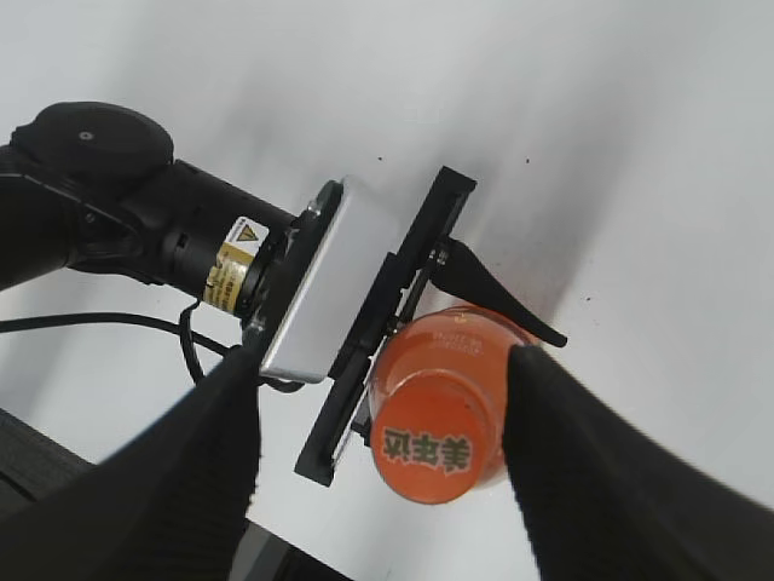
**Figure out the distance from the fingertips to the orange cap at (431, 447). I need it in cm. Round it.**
3 centimetres

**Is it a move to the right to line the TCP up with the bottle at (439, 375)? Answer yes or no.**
yes

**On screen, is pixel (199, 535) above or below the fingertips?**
below

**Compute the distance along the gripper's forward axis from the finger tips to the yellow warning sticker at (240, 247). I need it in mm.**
140 millimetres

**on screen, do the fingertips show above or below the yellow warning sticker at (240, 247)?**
below

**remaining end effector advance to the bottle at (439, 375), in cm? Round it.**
3 centimetres

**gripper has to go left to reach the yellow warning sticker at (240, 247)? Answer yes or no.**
yes

